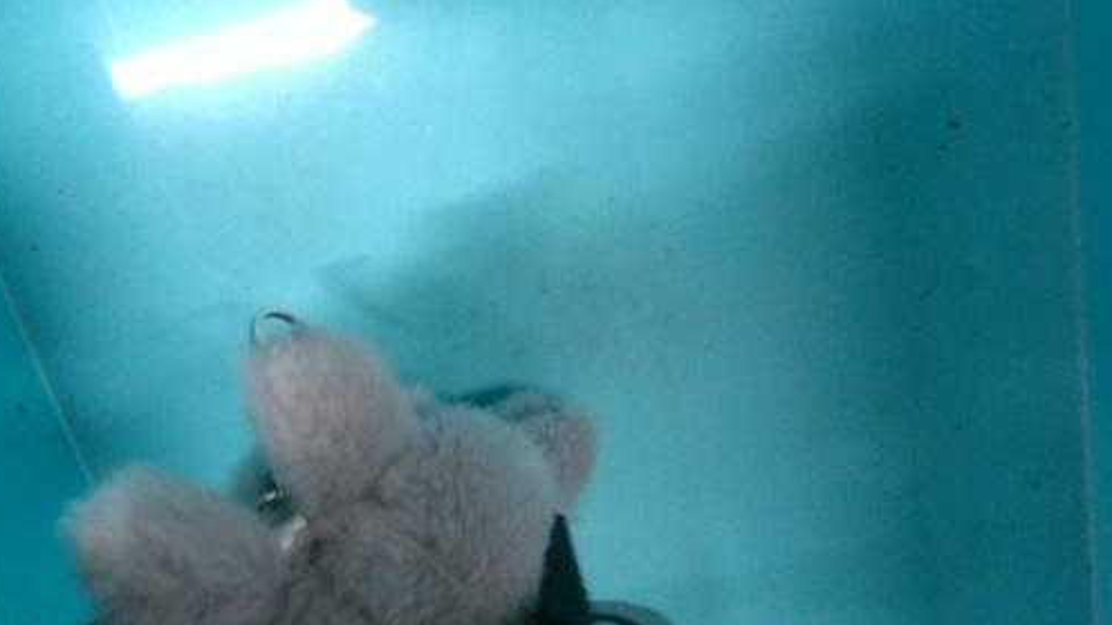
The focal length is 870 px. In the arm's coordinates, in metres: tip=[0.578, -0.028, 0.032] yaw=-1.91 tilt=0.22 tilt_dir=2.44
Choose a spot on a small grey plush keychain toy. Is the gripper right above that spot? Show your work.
Small grey plush keychain toy: pixel (357, 545)
Where the gripper would land: (409, 485)
Gap right in the image ≈ 0.001 m
Gap up in the image ≈ 0.029 m (measured in the arm's xy plane; from this camera angle, the point appears below the landing spot)
Image right, in the arm's axes = (cos(yaw), sin(yaw)) = (cos(-1.91), sin(-1.91)) = (-0.333, -0.943)
Image up, in the arm's axes = (-sin(yaw), cos(yaw)) = (0.943, -0.333)
Move = gap right · image right + gap up · image up = 0.001 · (-0.333, -0.943) + 0.029 · (0.943, -0.333) = (0.027, -0.011) m
Target = tip + move = (0.578, -0.028) + (0.027, -0.011) = (0.605, -0.039) m
Length of the move = √(0.027² + (-0.011)²) = 0.029 m
Lined up (within 0.02 m)? 0.029 ≥ 0.02, so no
